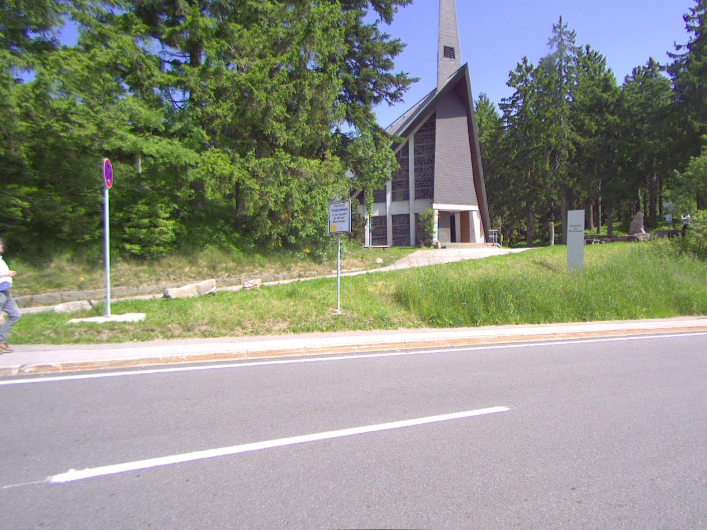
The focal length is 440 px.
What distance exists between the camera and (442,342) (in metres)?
8.78

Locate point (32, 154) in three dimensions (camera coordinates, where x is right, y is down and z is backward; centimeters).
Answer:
(-1002, -332, -1436)

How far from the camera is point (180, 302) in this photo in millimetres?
10320

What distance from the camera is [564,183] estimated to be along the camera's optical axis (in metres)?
41.3

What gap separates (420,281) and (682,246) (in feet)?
52.1

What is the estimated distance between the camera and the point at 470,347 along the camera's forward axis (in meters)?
8.15

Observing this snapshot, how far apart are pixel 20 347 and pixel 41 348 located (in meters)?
0.57

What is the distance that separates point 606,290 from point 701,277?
6.54m

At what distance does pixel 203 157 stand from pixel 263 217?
10.5ft

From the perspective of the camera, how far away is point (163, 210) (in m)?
15.5

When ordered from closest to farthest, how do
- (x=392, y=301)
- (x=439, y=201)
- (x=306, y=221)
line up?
(x=392, y=301), (x=306, y=221), (x=439, y=201)

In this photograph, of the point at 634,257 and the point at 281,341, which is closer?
the point at 281,341

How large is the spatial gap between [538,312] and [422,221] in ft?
63.2

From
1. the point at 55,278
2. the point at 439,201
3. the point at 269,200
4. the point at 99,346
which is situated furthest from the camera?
the point at 439,201

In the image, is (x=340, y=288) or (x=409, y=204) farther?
(x=409, y=204)

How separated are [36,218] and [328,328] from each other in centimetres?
1256

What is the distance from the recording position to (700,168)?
2324 centimetres

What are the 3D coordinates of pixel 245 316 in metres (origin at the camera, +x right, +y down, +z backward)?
(-2.39, 1.10, -9.90)

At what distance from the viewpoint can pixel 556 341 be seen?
29.7ft

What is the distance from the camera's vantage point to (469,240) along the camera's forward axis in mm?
31829

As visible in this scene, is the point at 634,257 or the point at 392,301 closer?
the point at 392,301

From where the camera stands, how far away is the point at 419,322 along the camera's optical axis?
11299 millimetres

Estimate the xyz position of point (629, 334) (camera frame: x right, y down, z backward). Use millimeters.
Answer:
(6615, 1610, -10020)
